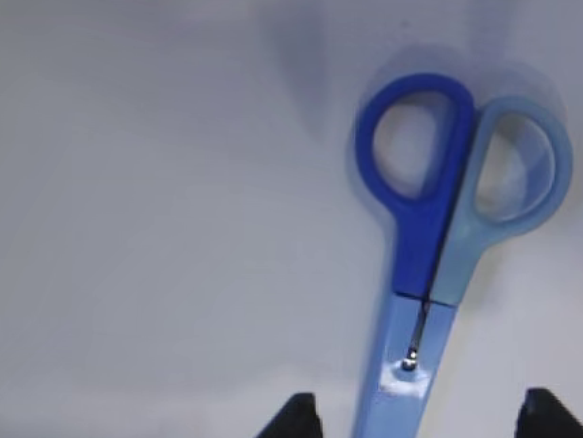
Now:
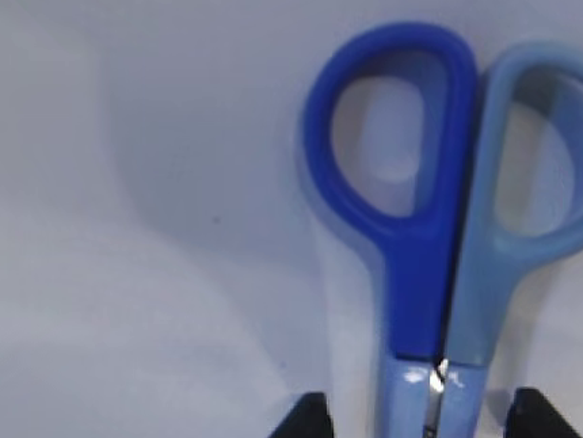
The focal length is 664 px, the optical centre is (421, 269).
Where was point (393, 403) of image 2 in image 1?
[389, 326]
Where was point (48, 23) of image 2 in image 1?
[194, 42]
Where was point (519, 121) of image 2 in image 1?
[496, 144]
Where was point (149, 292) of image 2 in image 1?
[230, 232]
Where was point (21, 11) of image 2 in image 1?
[177, 32]
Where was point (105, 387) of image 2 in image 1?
[185, 297]
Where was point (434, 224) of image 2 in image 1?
[434, 205]
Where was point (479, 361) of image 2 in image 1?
[452, 302]
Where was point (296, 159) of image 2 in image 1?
[346, 152]
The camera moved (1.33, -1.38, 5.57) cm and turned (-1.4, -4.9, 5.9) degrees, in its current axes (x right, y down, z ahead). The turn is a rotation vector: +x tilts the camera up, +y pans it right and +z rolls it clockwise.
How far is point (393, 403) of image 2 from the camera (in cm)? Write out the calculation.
In image 1: (389, 326)
Lens distortion: small
Corrected for the turn = (389, 326) rotated by (1.4, 4.9, -5.9) degrees = (451, 310)
Disparity in y = 310 − 403 = -93 px
Pixels from centre = 310 − 269 = 41 px
Depth = (focal length × move down − pixels from centre × move ahead) / disparity = (664 × (-1.38) − 41 × 5.57) / (-93) = (-916.32 − 228.37) / (-93) = -1144.69 / (-93) = 12.3 cm
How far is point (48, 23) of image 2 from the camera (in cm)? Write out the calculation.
In image 1: (194, 42)
Lens distortion: small
Corrected for the turn = (194, 42) rotated by (1.4, 4.9, -5.9) degrees = (232, 51)
Disparity in x = 232 − 48 = 184 px
Pixels from centre = 232 − 421 = -189 px
Depth = (focal length × move right − pixels from centre × move ahead) / disparity = (664 × 1.33 − (-189) × 5.57) / 184 = (883.12 − (-1052.73)) / 184 = 1935.85 / 184 = 10.5 cm
